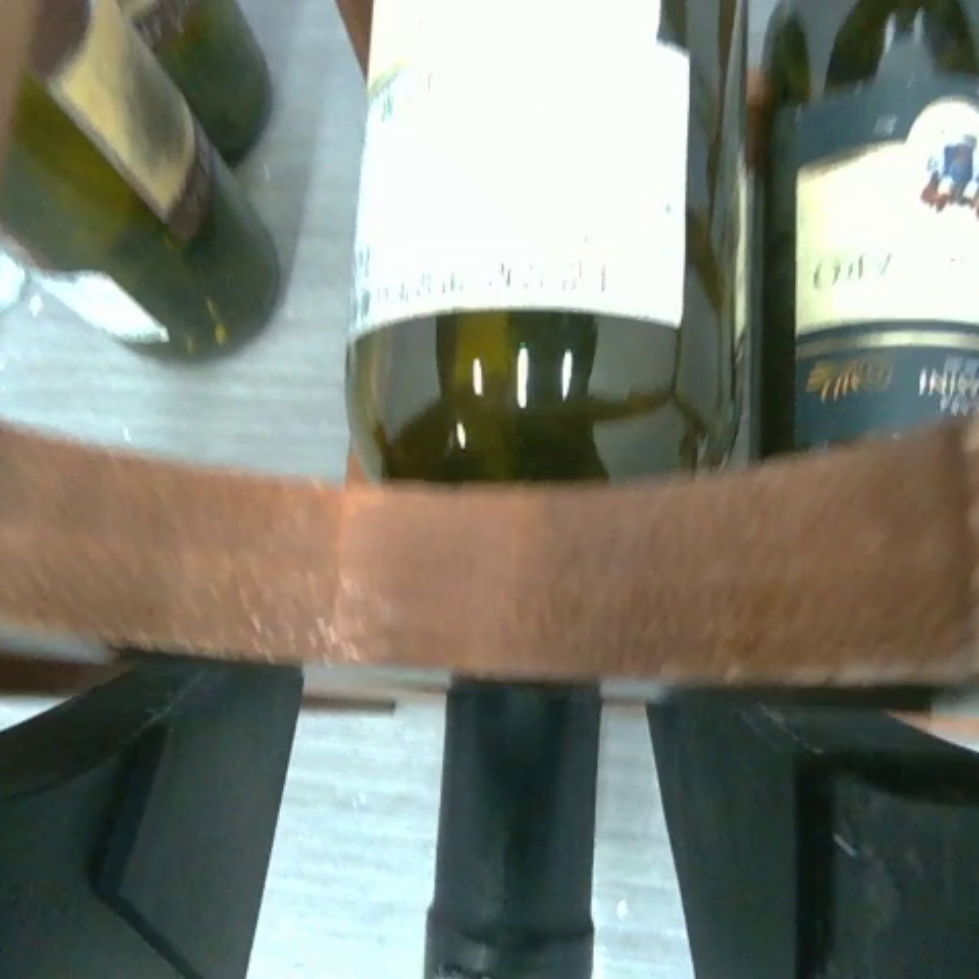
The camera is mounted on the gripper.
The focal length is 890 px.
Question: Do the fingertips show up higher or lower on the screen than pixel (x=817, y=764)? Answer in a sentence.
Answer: The fingertips are higher in the photo.

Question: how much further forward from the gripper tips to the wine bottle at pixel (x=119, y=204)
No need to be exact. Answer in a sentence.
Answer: The gripper's remaining advance to be level with the wine bottle at pixel (x=119, y=204) is 6 inches.

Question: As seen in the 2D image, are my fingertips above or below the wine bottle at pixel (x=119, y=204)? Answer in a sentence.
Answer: The fingertips appear below the wine bottle at pixel (x=119, y=204) in the 2D image.

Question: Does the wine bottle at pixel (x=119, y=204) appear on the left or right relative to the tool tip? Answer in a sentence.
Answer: Measured against the claw, the wine bottle at pixel (x=119, y=204) lies left.

